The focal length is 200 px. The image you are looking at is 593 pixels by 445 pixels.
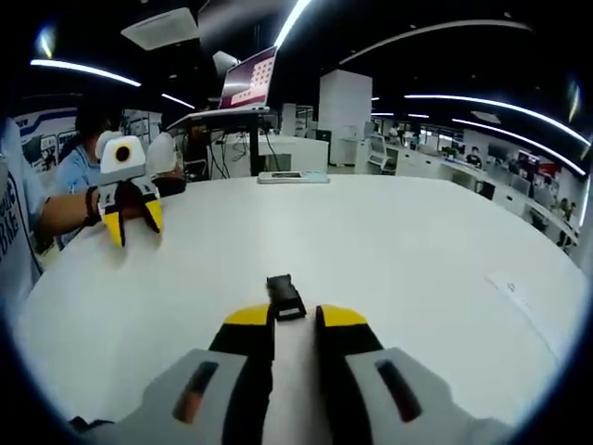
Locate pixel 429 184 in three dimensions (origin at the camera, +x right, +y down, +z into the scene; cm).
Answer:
(42.9, -11.6, 51.8)

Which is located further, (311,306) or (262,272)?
(262,272)

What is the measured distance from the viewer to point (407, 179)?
55.5 centimetres

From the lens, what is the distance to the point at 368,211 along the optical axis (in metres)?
0.287

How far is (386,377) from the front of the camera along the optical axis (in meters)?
0.047

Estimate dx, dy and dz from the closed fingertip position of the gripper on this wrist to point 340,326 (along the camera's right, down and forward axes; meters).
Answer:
(0.010, -0.004, -0.044)

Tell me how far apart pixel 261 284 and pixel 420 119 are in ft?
18.077

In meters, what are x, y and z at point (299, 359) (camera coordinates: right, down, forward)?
(0.002, 0.079, 0.091)

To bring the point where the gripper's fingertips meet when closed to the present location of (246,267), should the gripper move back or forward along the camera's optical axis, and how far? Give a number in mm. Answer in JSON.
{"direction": "forward", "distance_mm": 38}

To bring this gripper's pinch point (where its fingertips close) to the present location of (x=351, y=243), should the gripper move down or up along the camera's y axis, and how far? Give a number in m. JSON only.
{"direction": "up", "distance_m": 0.031}

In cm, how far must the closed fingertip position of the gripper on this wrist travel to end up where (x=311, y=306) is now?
0.5

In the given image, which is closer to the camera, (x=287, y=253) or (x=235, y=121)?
(x=287, y=253)

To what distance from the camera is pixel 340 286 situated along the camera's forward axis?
0.146m

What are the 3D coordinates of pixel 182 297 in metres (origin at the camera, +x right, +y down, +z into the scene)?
(-0.089, 0.060, 0.127)

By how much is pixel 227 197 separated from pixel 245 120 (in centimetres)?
39.1

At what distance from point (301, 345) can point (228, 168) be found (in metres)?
1.853

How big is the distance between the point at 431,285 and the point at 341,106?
4.596 m

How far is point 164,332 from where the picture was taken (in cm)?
9.4

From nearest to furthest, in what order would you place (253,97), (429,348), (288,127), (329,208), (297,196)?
(429,348) < (329,208) < (297,196) < (253,97) < (288,127)

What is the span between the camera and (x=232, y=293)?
137 millimetres

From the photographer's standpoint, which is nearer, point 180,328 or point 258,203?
point 180,328

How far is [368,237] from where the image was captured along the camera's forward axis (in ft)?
0.706

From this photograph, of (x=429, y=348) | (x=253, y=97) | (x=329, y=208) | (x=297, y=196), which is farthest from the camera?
(x=253, y=97)

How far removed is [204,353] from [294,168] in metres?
1.963

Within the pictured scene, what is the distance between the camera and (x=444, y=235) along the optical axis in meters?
0.220

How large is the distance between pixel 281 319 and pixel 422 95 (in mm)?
5235

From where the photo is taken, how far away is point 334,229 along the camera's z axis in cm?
23.3
